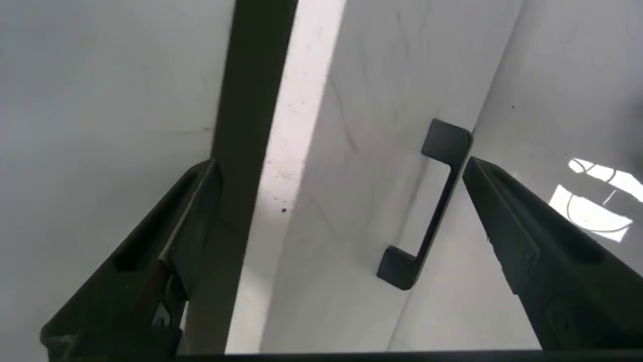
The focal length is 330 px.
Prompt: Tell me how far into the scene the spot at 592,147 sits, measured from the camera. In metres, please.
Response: 0.192 metres

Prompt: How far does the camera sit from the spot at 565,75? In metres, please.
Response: 0.197 metres

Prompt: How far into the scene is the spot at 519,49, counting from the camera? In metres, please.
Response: 0.210 metres

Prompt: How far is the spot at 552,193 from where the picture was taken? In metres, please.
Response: 0.206 metres

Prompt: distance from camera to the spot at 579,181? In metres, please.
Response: 0.197 metres

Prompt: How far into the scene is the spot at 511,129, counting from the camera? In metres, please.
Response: 0.217 metres

